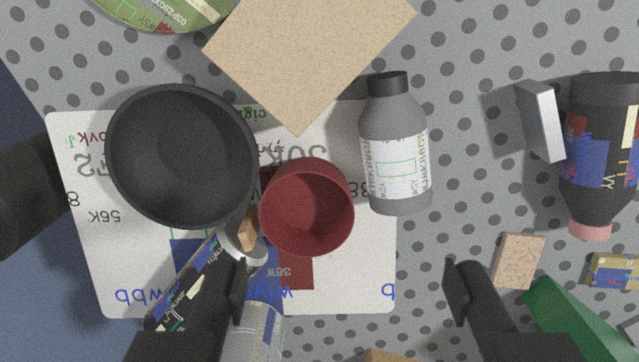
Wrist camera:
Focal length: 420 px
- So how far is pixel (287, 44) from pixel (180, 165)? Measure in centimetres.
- About 15 cm
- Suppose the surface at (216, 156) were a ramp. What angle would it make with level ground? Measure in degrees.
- About 0°
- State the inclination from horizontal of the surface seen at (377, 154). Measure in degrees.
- About 37°
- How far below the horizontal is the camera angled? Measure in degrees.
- About 68°
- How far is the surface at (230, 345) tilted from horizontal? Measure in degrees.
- About 90°
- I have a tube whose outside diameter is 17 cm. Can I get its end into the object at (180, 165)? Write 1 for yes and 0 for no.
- 0
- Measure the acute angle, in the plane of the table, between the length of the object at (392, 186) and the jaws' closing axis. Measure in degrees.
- About 80°
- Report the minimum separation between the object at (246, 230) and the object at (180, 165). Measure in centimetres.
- About 1 cm
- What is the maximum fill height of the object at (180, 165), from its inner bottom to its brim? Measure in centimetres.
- About 3 cm
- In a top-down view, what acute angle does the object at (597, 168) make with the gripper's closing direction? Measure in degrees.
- About 84°
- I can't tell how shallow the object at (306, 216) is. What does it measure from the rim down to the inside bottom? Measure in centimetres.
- About 4 cm
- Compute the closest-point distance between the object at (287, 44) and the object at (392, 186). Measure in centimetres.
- About 1 cm
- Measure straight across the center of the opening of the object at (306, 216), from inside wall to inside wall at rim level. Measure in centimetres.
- About 8 cm
